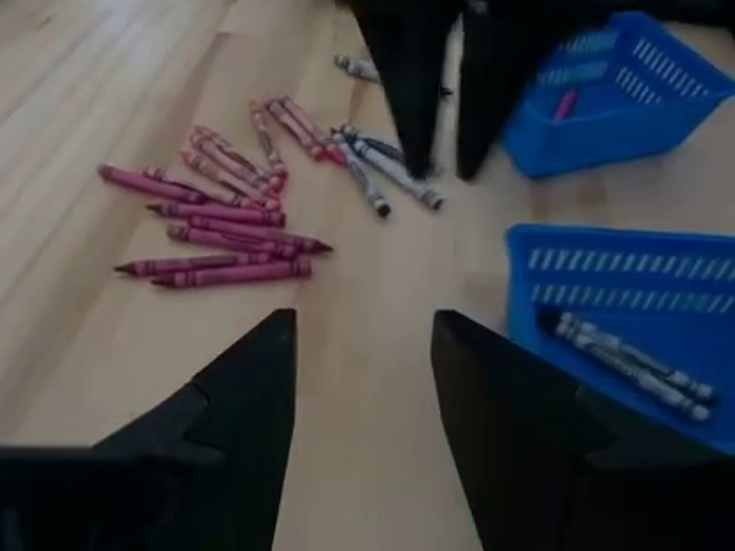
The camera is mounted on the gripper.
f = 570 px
Query: In the wrist view, how should the gripper be shifted to sit in line with the blue basket at <651, 88>?
Result: 24.4 centimetres right, 1.7 centimetres up.
Query: How far is the silver-grey crayon at <386, 165> in front of your fingers, counting only the direction they point?
Result: 29.2 centimetres.
Query: How far ahead, along the approach direction, is the blue basket at <651, 88> from the gripper fingers?
Result: 34.9 centimetres.
Query: gripper to the silver-grey crayon at <386, 165>: go left or go right?
Result: Right.
